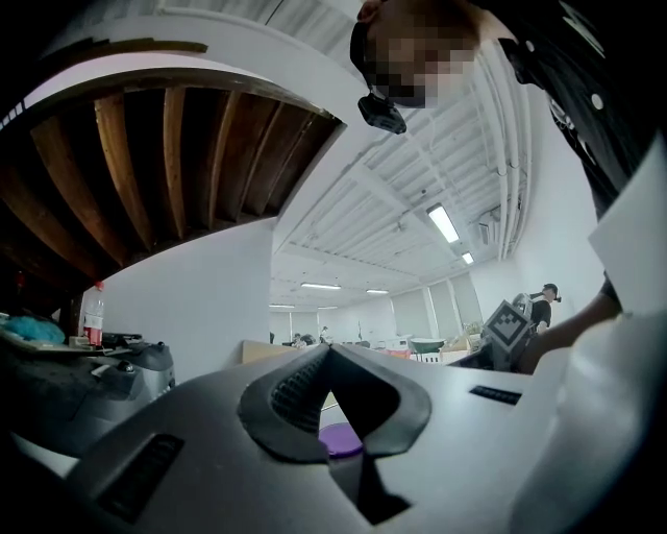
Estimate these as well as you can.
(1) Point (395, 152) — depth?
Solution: About 4.1 ft.
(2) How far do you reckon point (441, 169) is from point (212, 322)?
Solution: About 8.9 ft.
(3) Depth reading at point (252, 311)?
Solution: About 4.5 ft.
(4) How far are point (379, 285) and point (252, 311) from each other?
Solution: About 13.8 ft.
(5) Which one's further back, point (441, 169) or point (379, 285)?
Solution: Point (379, 285).
